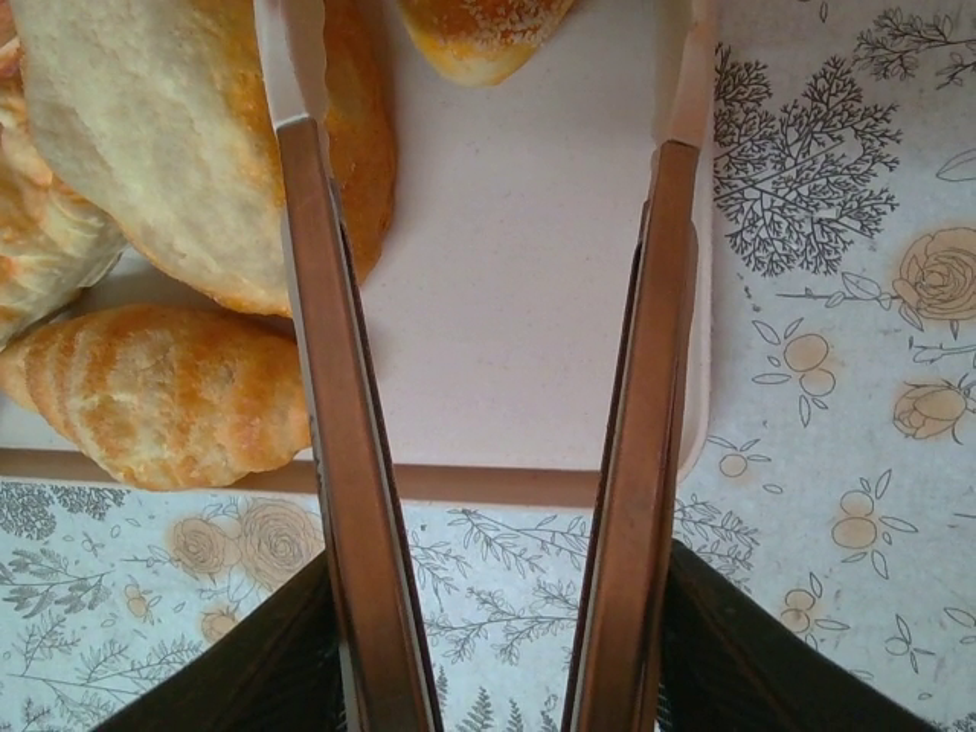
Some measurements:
<question>For a grab at the centre of this view, which way would the grab be too far relative to the croissant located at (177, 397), right or left?</question>
<answer>Right.</answer>
<question>Pushing the croissant rightward: does that bring it nearer the image centre?</question>
<answer>Yes.</answer>
